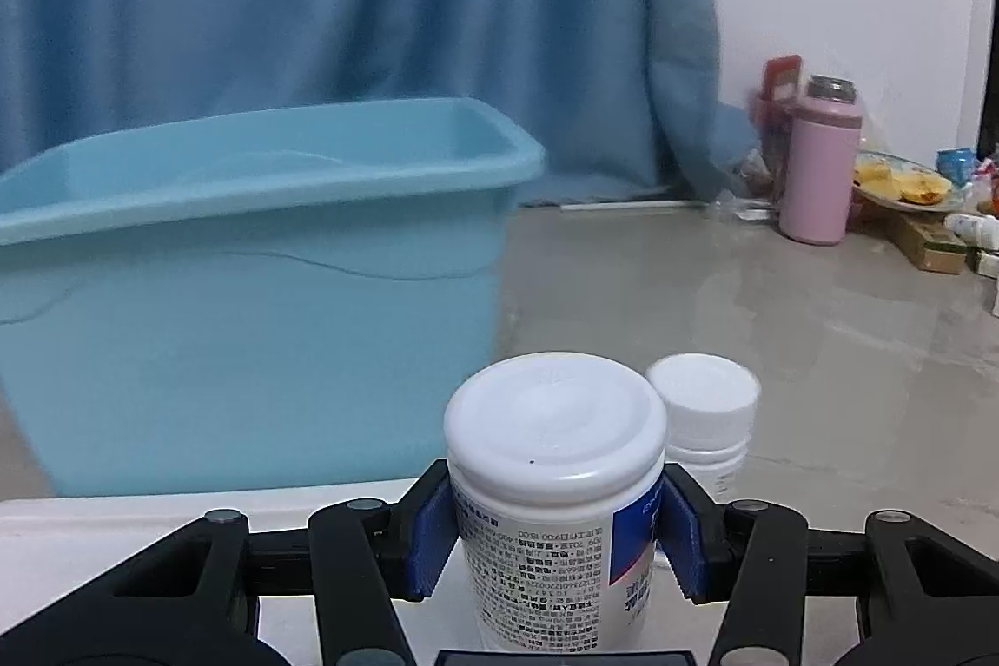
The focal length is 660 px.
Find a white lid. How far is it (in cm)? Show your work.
Pixel: (561, 426)
Endpoints: (445, 428), (665, 428)
Span in the image = 665 − 445 = 220 px
Physical span ≈ 4.3 cm
Depth = focal length × physical span / span in the image = 660 × 4.3 / 220 = 12.9 cm
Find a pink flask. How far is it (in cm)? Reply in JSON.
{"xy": [826, 128], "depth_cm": 64.4}
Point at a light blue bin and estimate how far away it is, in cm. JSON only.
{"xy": [257, 297], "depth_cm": 24.8}
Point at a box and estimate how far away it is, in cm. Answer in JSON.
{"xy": [922, 239], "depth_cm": 64.8}
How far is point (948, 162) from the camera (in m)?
0.767
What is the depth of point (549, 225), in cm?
73.1
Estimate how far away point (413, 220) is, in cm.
25.3
